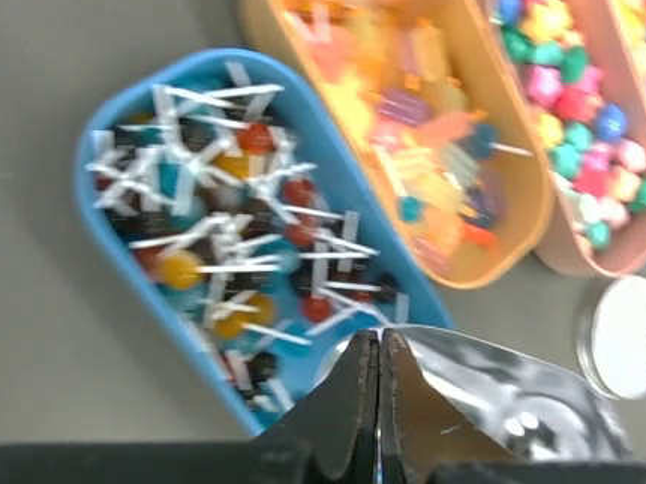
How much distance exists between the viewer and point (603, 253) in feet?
1.19

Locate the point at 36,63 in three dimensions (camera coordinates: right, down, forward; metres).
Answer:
(-0.113, -0.070, 0.245)

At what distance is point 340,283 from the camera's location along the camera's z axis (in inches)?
10.86

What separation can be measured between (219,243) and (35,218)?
0.07 meters

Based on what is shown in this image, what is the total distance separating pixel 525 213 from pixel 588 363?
128mm

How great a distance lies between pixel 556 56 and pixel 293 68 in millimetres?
177

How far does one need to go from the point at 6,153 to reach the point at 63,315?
6.6cm

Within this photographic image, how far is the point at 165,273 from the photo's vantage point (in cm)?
23.1

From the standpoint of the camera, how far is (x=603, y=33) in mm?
346

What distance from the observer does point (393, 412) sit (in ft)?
0.29

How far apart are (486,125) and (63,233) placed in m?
0.21

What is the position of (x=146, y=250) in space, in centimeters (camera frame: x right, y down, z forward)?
(-6.8, 0.4, 23.2)

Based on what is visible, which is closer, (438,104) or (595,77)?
(438,104)

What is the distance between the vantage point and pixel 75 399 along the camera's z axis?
9.58 inches

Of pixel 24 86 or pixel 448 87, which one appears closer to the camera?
pixel 24 86

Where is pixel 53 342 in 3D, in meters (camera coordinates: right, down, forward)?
(-0.107, 0.040, 0.241)

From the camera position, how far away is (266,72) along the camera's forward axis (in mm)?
247

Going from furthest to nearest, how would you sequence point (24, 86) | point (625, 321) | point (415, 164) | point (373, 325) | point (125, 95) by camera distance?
point (625, 321) → point (415, 164) → point (373, 325) → point (24, 86) → point (125, 95)

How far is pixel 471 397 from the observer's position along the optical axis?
0.697 feet

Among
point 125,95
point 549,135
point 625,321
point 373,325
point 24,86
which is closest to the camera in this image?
point 125,95

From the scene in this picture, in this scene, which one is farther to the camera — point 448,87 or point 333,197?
point 448,87

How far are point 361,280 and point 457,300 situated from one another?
0.07 meters

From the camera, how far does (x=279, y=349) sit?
0.889 feet
